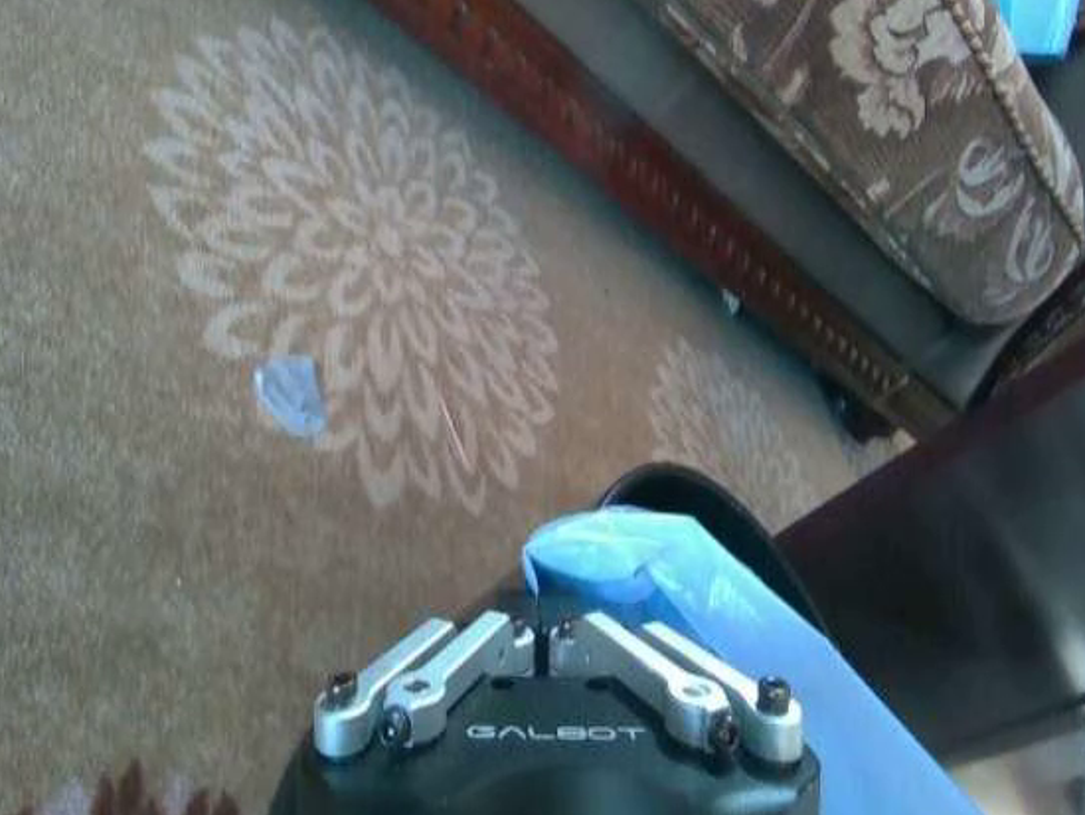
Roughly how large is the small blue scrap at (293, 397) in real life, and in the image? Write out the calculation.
True span ≈ 4.4 cm
Edge pixels: (262, 405), (318, 392)
Apparent span = √((318 − 262)² + (405 − 392)²) = 57 px
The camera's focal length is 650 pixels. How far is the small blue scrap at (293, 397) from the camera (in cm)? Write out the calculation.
Depth = focal length × true span ÷ apparent span = 650 × 4.4 ÷ 57 = 50.2 cm
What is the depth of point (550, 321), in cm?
77.1
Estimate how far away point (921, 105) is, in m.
0.714
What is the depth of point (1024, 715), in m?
0.546
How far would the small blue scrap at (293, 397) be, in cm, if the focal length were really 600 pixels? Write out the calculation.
Depth = focal length × true span ÷ apparent span = 600 × 4.4 ÷ 57 = 46.3 cm
